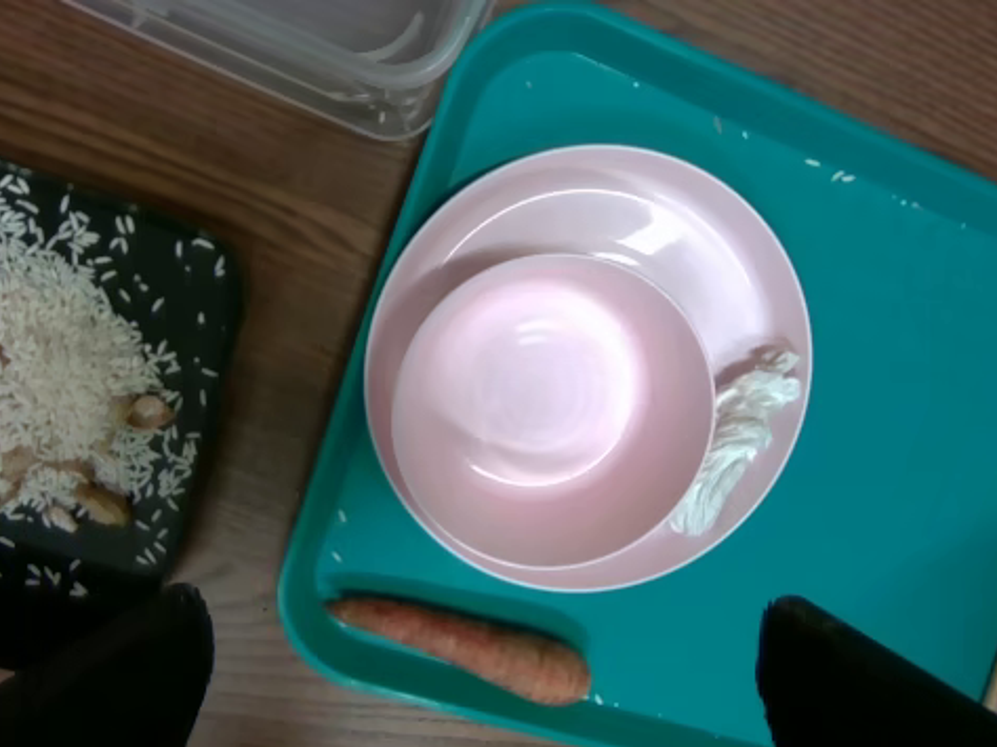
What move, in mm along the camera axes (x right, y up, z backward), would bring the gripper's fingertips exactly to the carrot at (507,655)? 10, -88, -208
